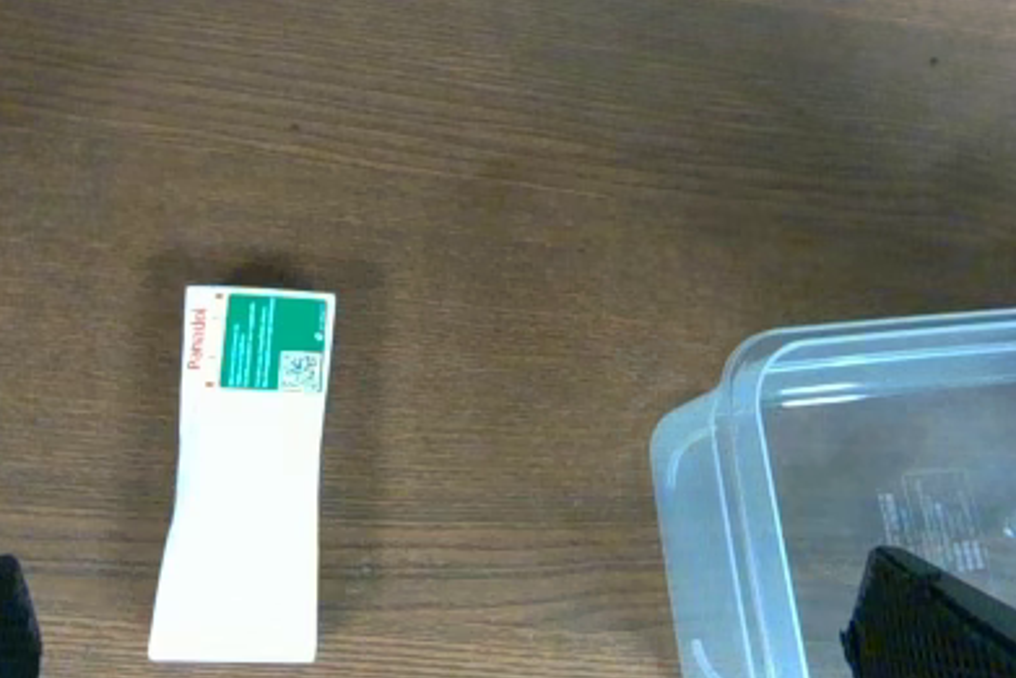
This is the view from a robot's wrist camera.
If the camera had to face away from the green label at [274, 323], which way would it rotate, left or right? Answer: Right.
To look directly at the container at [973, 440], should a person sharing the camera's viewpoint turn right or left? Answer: Right.
